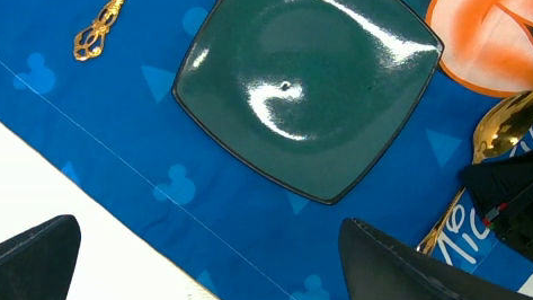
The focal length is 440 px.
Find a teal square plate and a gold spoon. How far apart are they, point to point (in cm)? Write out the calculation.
Teal square plate: at (309, 65), depth ≈ 37.2 cm
Gold spoon: at (508, 121), depth ≈ 36.5 cm
Difference in the image plane ≈ 17.3 cm
Depth difference = 37.2 - 36.5 = 0.7 cm
Straight-line distance = √(difference in the image plane² + depth difference²) = √(17.3² + 0.7²) = 17.3 cm
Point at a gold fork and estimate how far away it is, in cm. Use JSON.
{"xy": [86, 37], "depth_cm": 37.9}
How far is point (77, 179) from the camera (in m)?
0.387
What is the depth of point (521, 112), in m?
0.362
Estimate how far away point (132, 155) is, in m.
0.385
